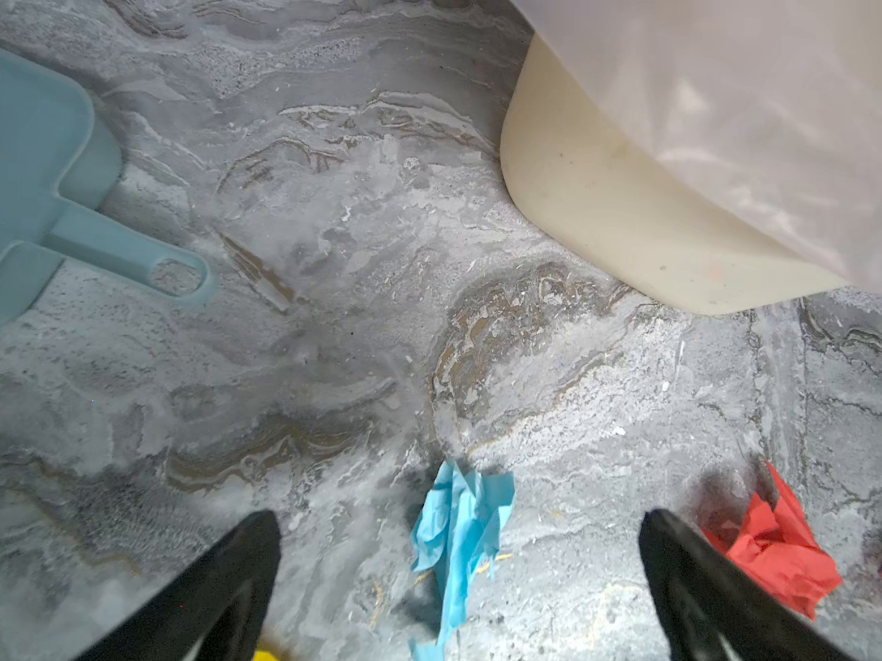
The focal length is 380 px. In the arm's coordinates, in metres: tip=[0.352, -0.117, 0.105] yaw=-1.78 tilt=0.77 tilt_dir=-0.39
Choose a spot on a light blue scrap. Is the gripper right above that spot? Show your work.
Light blue scrap: pixel (470, 502)
Spot straight below the gripper: (427, 494)
Error right in the picture ≈ 0.019 m
Error up in the picture ≈ -0.003 m
Picture right, in the arm's axes = (cos(yaw), sin(yaw)) = (cos(-1.78), sin(-1.78)) = (-0.208, -0.978)
Picture up, in the arm's axes = (-sin(yaw), cos(yaw)) = (0.978, -0.208)
Move = error right * picture right + error up * picture up = 0.019 * (-0.208, -0.978) + (-0.003) * (0.978, -0.208) = (-0.007, -0.018) m
Target = tip + move = (0.352, -0.117) + (-0.007, -0.018) = (0.345, -0.135) m
Distance to move = sqrt((-0.007)^2 + (-0.018)^2) = 0.019 m
Lined up (within 0.02 m)? 0.019 < 0.02, so yes
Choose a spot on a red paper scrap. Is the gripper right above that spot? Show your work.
Red paper scrap: pixel (775, 552)
Spot straight below the gripper: (427, 494)
Error right in the picture ≈ 0.169 m
Error up in the picture ≈ -0.027 m
Picture right, in the arm's axes = (cos(yaw), sin(yaw)) = (cos(-1.78), sin(-1.78)) = (-0.208, -0.978)
Picture up, in the arm's axes = (-sin(yaw), cos(yaw)) = (0.978, -0.208)
Move = error right * picture right + error up * picture up = 0.169 * (-0.208, -0.978) + (-0.027) * (0.978, -0.208) = (-0.062, -0.160) m
Target = tip + move = (0.352, -0.117) + (-0.062, -0.160) = (0.290, -0.277) m
Distance to move = sqrt((-0.062)^2 + (-0.160)^2) = 0.172 m
Lined up (within 0.02 m)? 0.172 >= 0.02, so no
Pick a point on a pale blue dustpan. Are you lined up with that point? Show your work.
Pale blue dustpan: pixel (25, 159)
Spot straight below the gripper: (427, 494)
Error right in the picture ≈ -0.195 m
Error up in the picture ≈ 0.144 m
Picture right, in the arm's axes = (cos(yaw), sin(yaw)) = (cos(-1.78), sin(-1.78)) = (-0.208, -0.978)
Picture up, in the arm's axes = (-sin(yaw), cos(yaw)) = (0.978, -0.208)
Move = error right * picture right + error up * picture up = -0.195 * (-0.208, -0.978) + 0.144 * (0.978, -0.208) = (0.181, 0.161) m
Target = tip + move = (0.352, -0.117) + (0.181, 0.161) = (0.533, 0.044) m
Distance to move = sqrt(0.181^2 + 0.161^2) = 0.242 m
Lined up (within 0.02 m)? 0.242 >= 0.02, so no
